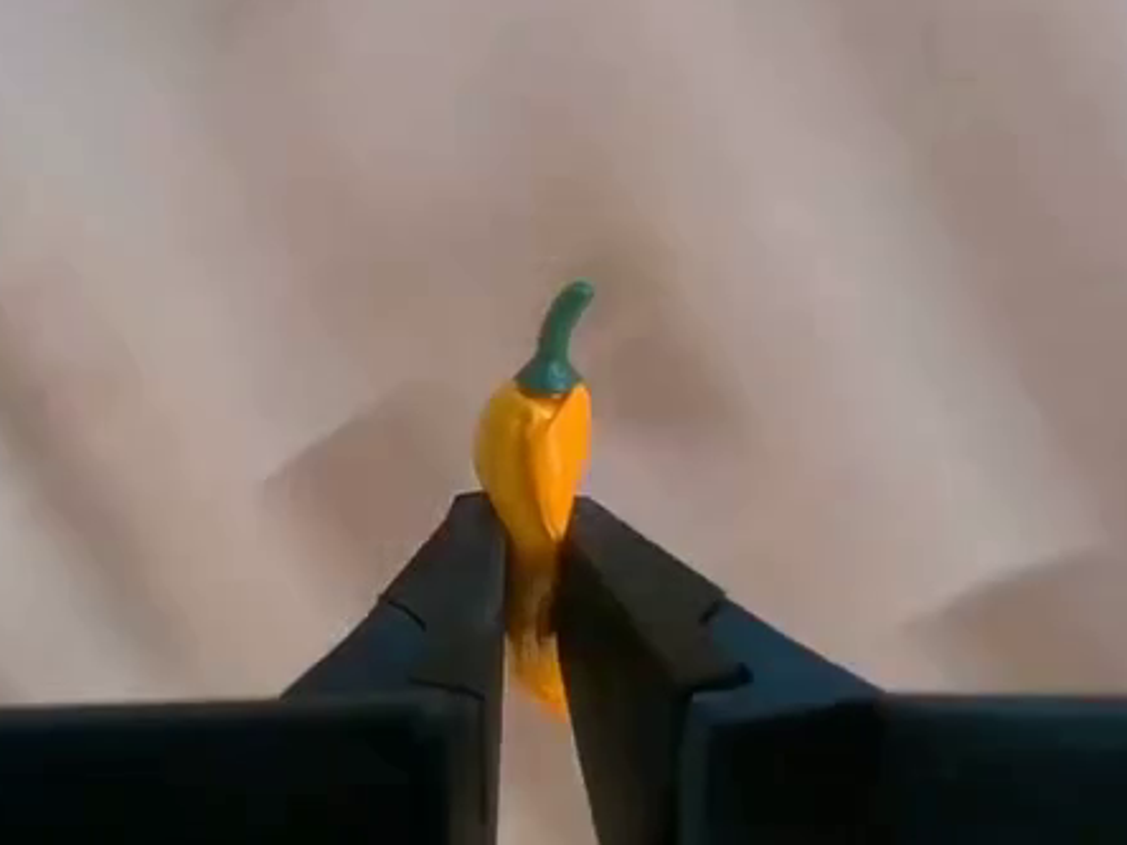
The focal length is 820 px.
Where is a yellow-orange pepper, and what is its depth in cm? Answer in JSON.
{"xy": [536, 452], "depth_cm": 10.2}
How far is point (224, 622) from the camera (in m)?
0.179
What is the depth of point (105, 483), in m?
0.174
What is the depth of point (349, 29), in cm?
15.2
